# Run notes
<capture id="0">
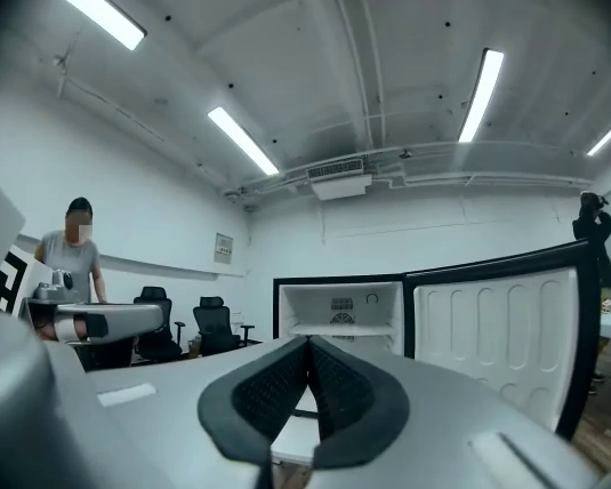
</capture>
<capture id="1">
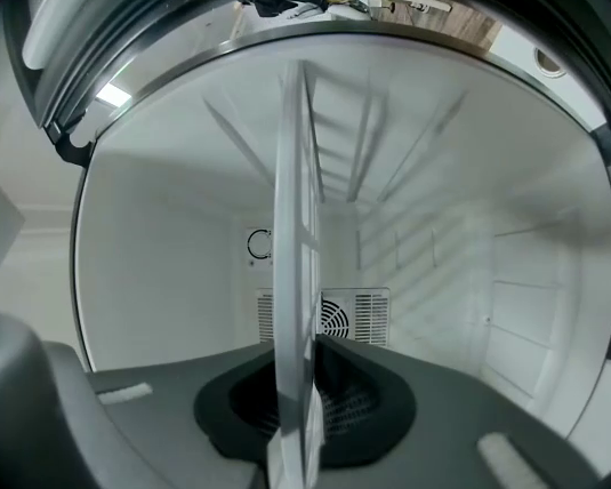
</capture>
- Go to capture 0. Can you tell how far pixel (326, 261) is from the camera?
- It's roughly 3.1m from the lens.
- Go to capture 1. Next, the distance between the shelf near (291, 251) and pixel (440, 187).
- Just about 0.2m.
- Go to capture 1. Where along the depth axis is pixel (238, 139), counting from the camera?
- Close to 0.1m.
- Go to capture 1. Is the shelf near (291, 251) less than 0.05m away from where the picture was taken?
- No.
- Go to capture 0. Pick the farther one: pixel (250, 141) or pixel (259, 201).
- Pixel (259, 201) sits farther back.
